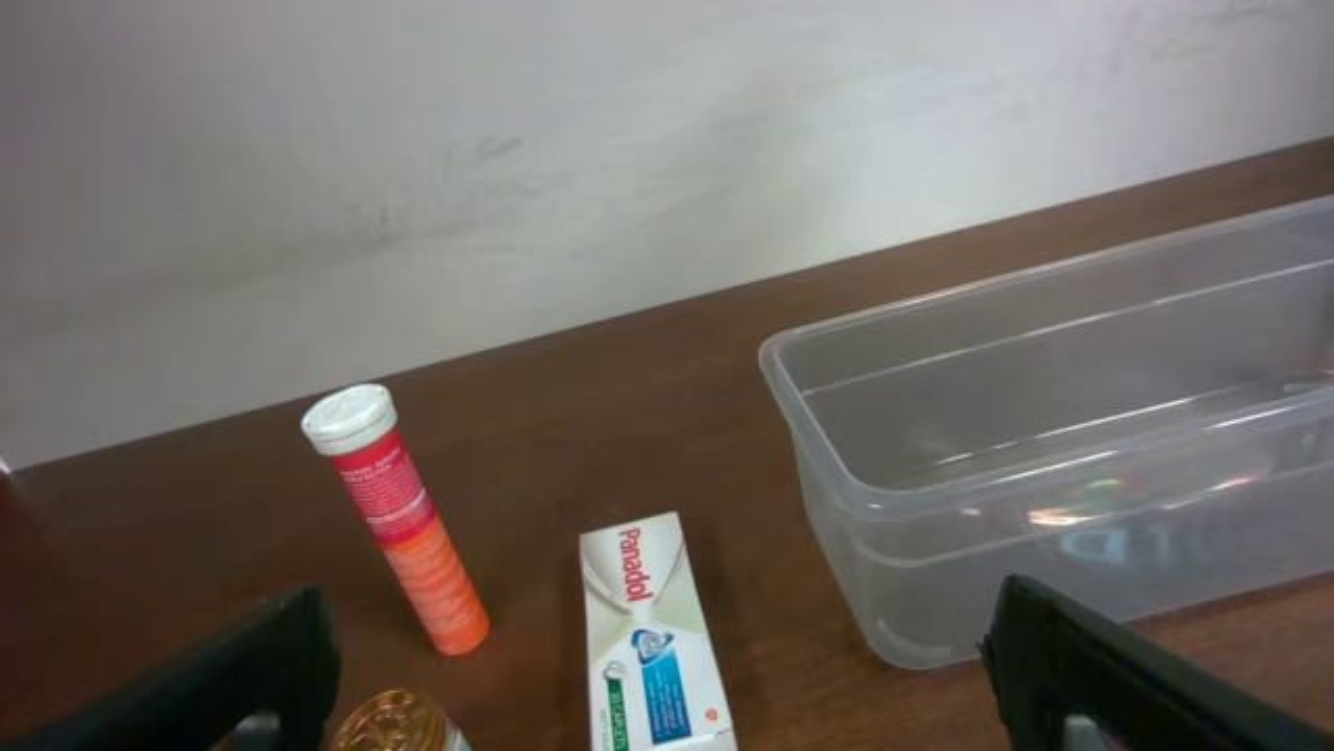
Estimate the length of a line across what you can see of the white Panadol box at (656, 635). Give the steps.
Real size ~ 4.8 cm
Edge pixels: (588, 642), (704, 631)
Size in the image = sqrt((704 - 588)**2 + (642 - 631)**2) = 117 px
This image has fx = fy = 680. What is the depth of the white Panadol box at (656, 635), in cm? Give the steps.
Depth = focal length * real size / size in the image = 680 * 4.8 / 117 = 27.9 cm
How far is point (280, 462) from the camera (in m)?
0.522
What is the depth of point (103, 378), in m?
0.589
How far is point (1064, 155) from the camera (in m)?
0.630
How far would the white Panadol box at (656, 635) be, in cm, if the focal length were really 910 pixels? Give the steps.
Depth = focal length * real size / size in the image = 910 * 4.8 / 117 = 37.3 cm
